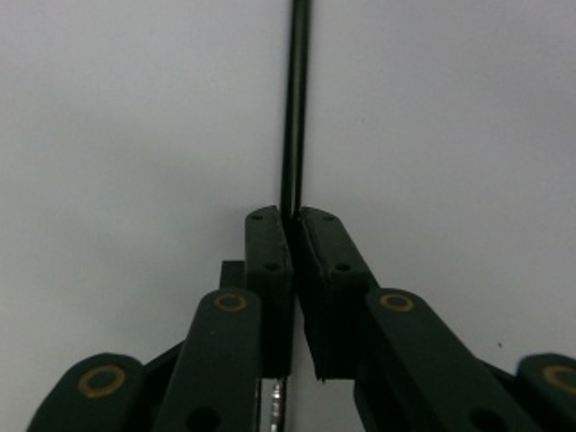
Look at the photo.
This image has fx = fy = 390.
The estimated depth of the surface at x=422, y=180 from the camera is 0.114 meters.
The distance between the camera and the surface at x=81, y=36 comes out to 0.105 meters.
In camera coordinates, the surface at x=524, y=60 has a depth of 0.115 meters.
